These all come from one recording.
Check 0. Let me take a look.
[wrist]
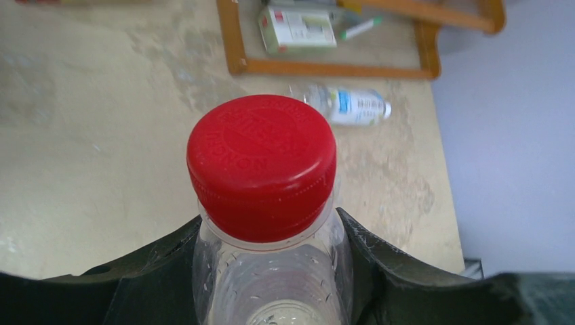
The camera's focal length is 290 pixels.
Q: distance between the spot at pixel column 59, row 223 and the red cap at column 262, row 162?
about 33.1 cm
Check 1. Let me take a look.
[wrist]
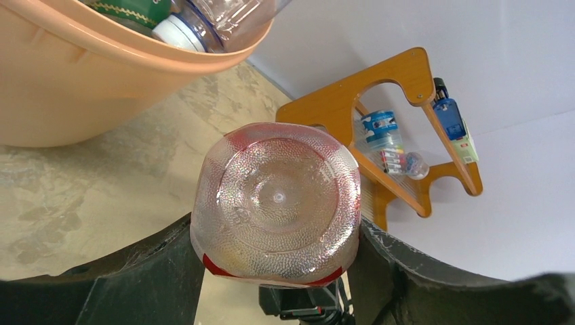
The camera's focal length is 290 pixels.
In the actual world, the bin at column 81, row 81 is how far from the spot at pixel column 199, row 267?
about 12.5 cm
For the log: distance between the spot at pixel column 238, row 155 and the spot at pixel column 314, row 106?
about 47.4 cm
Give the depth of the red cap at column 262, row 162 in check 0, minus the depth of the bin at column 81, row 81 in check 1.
-8.3 cm
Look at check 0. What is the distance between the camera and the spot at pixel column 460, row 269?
about 67.6 cm
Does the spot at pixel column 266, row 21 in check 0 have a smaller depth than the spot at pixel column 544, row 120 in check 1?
yes
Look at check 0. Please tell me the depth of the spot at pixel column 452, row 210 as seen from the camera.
about 68.4 cm
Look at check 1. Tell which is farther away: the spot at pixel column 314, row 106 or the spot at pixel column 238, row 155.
the spot at pixel column 314, row 106
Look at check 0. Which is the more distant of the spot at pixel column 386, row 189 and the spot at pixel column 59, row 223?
the spot at pixel column 386, row 189
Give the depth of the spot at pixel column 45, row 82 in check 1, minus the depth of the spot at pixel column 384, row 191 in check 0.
-40.6 cm
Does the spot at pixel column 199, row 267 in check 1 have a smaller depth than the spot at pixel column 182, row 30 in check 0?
yes
